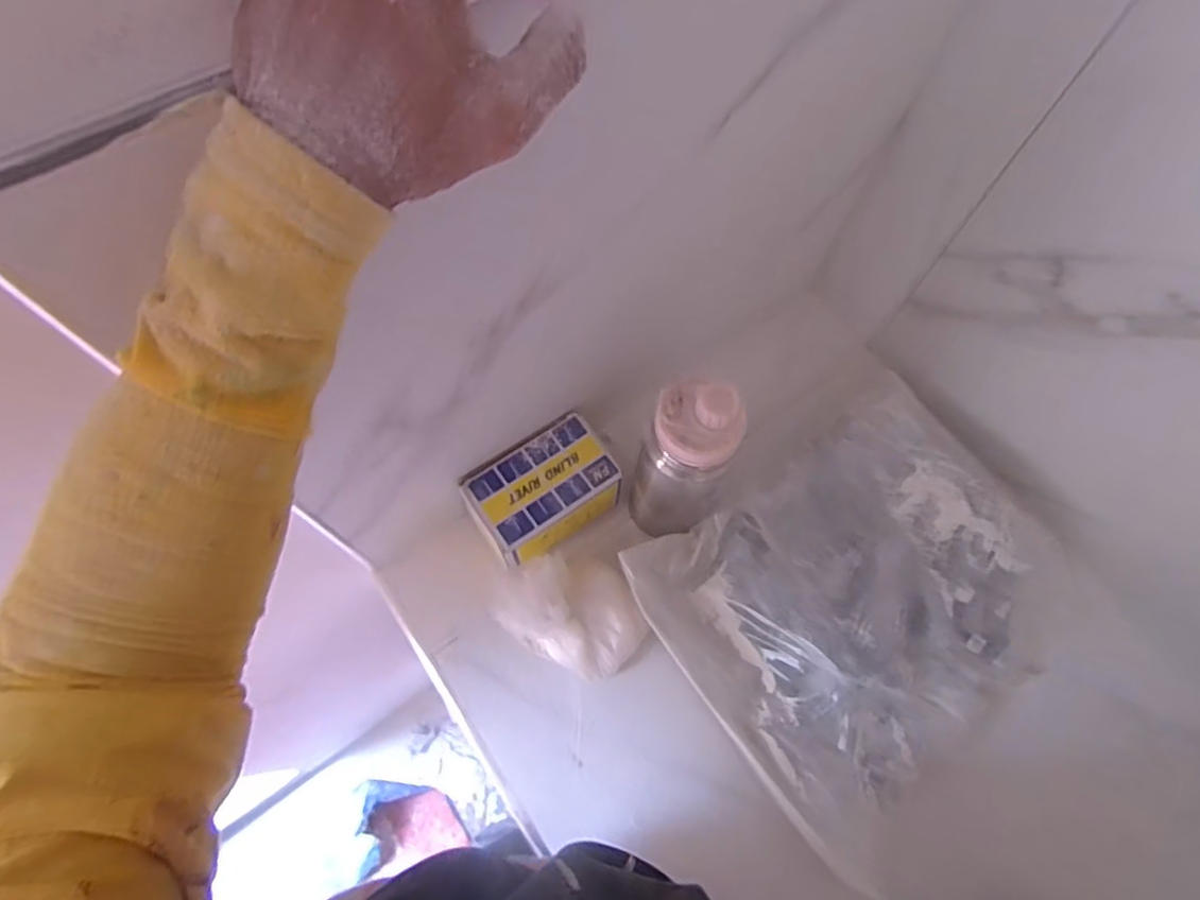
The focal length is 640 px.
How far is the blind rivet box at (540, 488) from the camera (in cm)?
62.4
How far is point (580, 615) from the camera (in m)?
0.58
